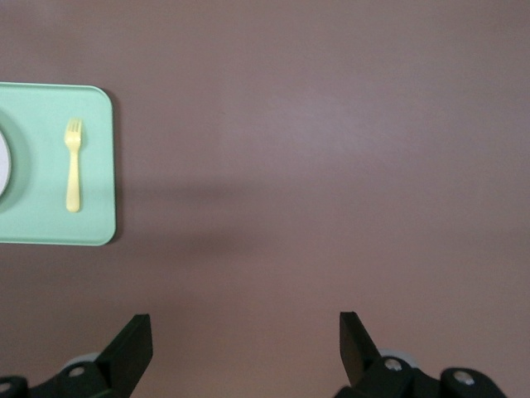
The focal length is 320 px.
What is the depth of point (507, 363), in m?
0.584
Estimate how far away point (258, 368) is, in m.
0.588
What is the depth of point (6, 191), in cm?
54.0
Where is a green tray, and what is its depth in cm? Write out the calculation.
Pixel: (36, 111)
Opposite edges: (57, 84), (57, 244)
Size in the image = 244 - 84 = 160 px
Real size ~ 26.7 cm
Distance = focal length * real size / size in the image = 320 * 26.7 / 160 = 53.4 cm
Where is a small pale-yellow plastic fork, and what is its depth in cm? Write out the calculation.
Pixel: (72, 136)
Opposite edges: (71, 211), (73, 118)
Size in the image = sqrt((73 - 71)**2 + (211 - 118)**2) = 93 px
Real size ~ 15.6 cm
Distance = focal length * real size / size in the image = 320 * 15.6 / 93 = 53.7 cm
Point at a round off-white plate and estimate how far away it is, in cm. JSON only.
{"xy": [4, 151], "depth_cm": 52.5}
